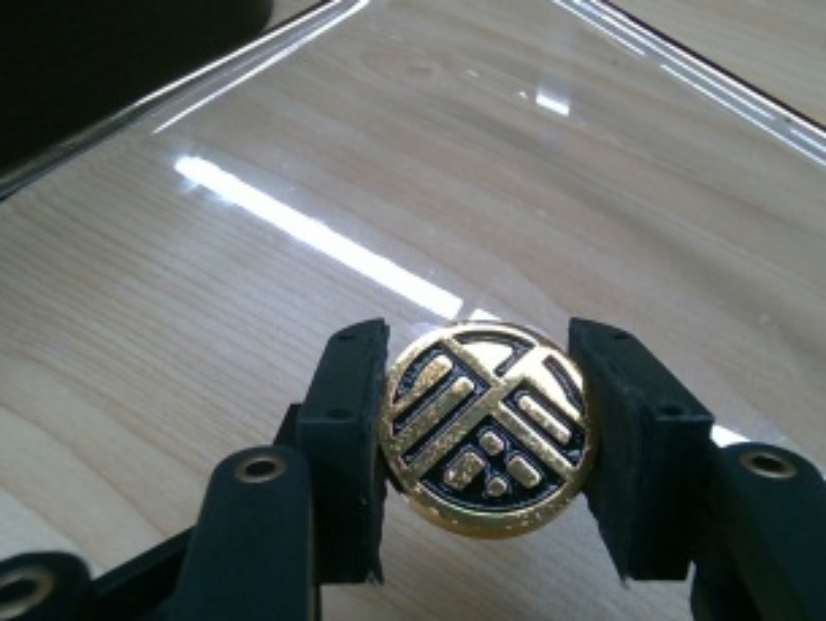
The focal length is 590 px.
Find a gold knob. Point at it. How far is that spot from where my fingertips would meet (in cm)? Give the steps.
Where the fingertips would meet: pixel (472, 370), depth ≈ 11.2 cm
Gold knob: pixel (486, 437), depth ≈ 8.6 cm
Ahead = object depth - fingertip depth = 8.6 - 11.2 = -2.6 cm
Right of the fingertips ≈ 0.0 cm
Down from the fingertips ≈ 0.8 cm
Distance = √(ahead² + right² + down²) = √((-2.6)² + 0.0² + 0.8²) = 2.7 cm
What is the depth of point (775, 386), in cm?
15.8
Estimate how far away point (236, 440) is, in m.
0.141
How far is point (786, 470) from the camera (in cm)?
6.7
